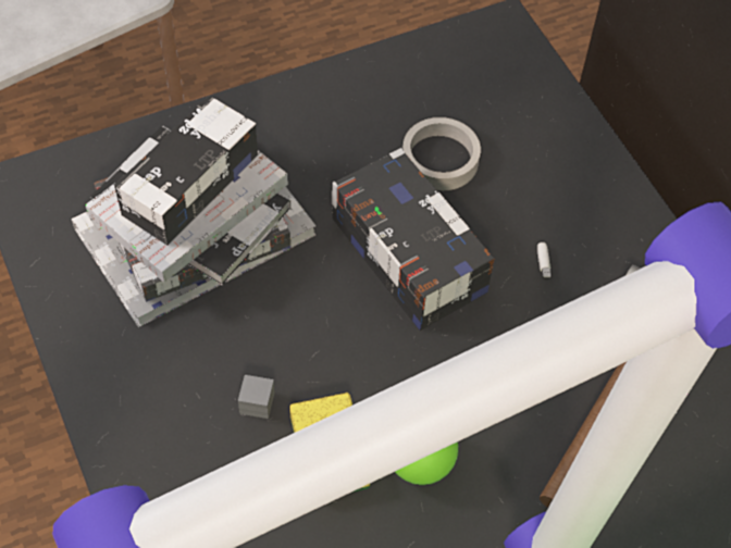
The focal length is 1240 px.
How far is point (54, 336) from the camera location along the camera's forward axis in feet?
4.458

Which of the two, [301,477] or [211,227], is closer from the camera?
[301,477]

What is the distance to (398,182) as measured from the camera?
1396 mm

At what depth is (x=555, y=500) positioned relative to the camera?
39.26 inches

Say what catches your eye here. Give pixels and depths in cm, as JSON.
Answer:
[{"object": "plug", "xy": [544, 260], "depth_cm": 141.6}, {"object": "box", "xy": [411, 238], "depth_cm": 135.4}, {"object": "cube", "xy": [256, 396], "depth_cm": 129.1}]

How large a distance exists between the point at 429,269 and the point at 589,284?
204 millimetres

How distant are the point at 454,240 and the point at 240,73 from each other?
147.6 cm

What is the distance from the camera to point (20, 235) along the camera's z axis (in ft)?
4.690

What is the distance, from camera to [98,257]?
1393mm

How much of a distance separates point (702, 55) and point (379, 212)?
1.668ft

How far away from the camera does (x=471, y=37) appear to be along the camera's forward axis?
1.617 meters

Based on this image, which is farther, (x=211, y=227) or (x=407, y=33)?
(x=407, y=33)

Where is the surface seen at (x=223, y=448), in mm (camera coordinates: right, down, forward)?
(-147, 181, 1291)

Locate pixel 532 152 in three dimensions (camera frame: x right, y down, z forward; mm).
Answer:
(205, -149, 1515)

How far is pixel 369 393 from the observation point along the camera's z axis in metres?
1.331

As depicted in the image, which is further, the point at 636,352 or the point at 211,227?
the point at 211,227

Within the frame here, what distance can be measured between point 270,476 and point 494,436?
2.042 feet

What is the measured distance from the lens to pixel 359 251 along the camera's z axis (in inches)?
56.06
